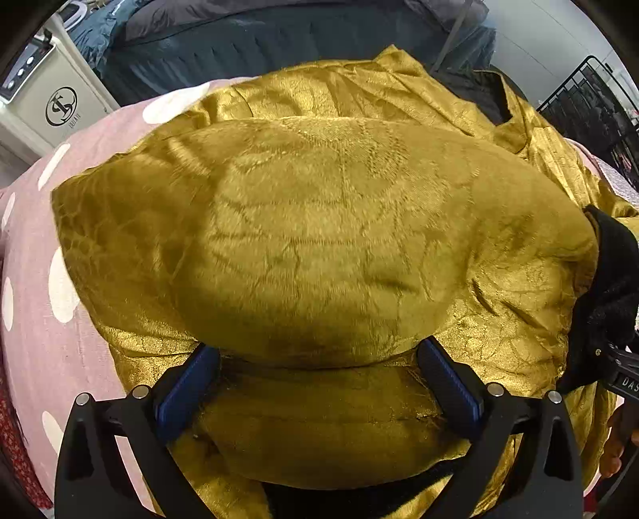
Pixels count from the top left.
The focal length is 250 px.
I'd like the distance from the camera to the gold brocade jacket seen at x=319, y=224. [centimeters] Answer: approximately 7.8 centimeters
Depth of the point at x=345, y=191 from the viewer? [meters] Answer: approximately 0.079 meters
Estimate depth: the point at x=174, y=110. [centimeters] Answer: approximately 15.9 centimeters
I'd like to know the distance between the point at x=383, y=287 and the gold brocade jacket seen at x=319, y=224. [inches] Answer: approximately 1.2 inches
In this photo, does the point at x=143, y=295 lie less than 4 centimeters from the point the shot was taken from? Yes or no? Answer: no
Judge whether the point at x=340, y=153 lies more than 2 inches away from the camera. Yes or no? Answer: yes
